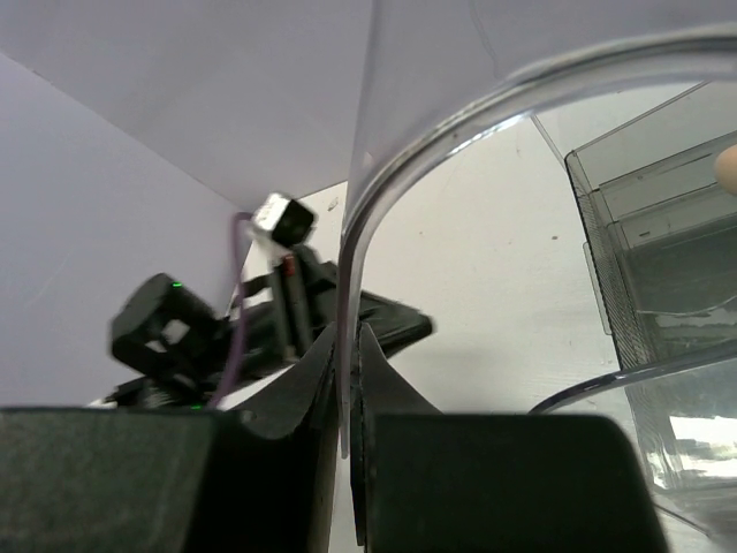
**From where this photo was taken, how far away is point x=212, y=281?**
1016 mm

**What's the depth of point x=81, y=135 in this frame?**
853 mm

**Point x=215, y=304 or point x=312, y=285: which one is farther away from the camera?**
Point x=215, y=304

**Along the viewing direction, how far away is point x=255, y=358?**
362 mm

**Under 1000 mm from the camera, point x=446, y=172?**
Yes

**How far does the camera sit from point x=494, y=383?**
479 mm

**Q: distance between point x=212, y=281 and point x=255, y=358?**
707 mm

